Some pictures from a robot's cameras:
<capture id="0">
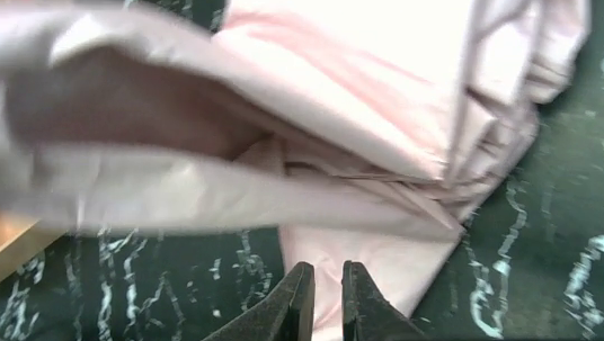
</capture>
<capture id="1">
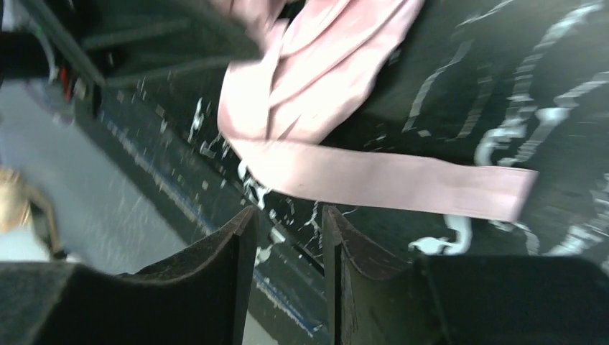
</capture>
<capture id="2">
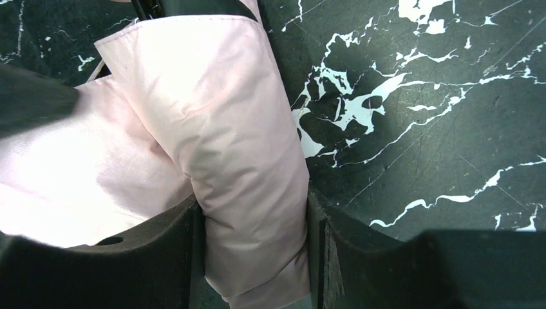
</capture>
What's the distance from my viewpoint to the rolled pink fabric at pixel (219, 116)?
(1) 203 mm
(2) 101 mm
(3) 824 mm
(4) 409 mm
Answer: 2
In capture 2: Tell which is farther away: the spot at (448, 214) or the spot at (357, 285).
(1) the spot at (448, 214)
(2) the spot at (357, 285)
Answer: 1
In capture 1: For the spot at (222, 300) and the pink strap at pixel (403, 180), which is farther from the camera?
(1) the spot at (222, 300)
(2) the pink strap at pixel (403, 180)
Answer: 2
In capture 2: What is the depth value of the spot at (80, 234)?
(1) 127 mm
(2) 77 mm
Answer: 1
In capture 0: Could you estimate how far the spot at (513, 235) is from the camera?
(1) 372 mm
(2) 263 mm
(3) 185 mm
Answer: 2
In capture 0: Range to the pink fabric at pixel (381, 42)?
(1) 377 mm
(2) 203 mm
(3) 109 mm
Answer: 2
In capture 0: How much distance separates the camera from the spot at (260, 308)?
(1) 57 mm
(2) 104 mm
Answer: 2
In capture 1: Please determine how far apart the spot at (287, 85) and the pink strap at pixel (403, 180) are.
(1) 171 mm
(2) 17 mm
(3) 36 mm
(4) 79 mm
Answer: 4
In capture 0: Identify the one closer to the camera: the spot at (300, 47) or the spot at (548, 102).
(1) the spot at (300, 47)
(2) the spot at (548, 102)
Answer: 1
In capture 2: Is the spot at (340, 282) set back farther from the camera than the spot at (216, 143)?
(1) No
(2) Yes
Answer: 1
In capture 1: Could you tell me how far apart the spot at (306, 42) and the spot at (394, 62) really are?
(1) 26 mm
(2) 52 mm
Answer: 2
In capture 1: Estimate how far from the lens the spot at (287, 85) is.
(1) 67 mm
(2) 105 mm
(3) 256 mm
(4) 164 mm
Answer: 4
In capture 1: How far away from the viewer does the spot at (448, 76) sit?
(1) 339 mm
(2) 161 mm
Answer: 2
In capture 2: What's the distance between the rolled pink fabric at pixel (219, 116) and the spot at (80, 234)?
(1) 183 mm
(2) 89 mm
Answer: 2
